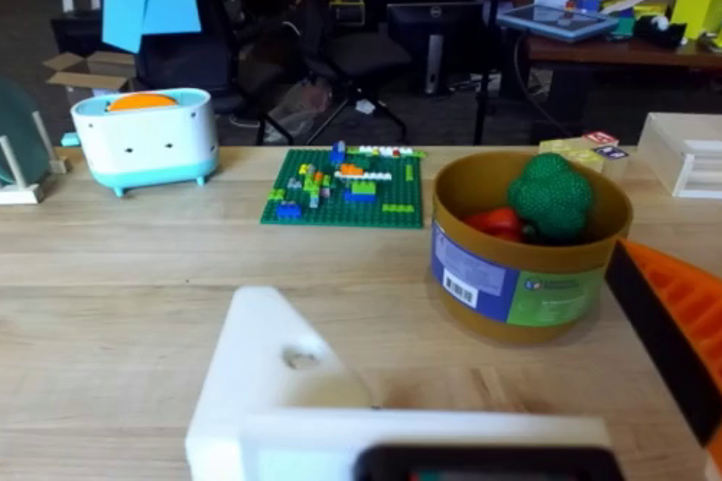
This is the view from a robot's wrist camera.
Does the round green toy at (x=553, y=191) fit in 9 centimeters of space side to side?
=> yes
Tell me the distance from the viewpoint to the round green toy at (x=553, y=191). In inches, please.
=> 15.2 inches
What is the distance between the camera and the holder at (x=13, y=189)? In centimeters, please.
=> 53.9 centimeters
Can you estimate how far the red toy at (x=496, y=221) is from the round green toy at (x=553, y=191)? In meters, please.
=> 0.050 meters
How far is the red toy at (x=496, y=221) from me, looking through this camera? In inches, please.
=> 16.2 inches
